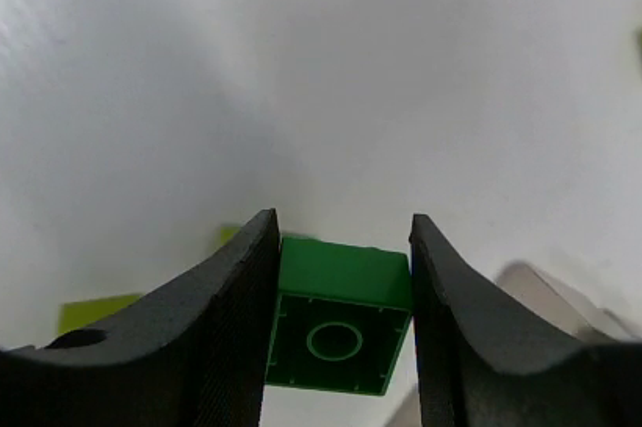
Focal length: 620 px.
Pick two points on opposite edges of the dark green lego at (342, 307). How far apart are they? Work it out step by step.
Physical size ≈ 3.6 cm
Edges: (333, 390), (350, 245)
Size in pixels = √((350 - 333)² + (390 - 245)²) = 146 px
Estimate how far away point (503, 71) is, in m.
0.284
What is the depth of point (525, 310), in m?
0.088
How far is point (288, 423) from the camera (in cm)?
31.5
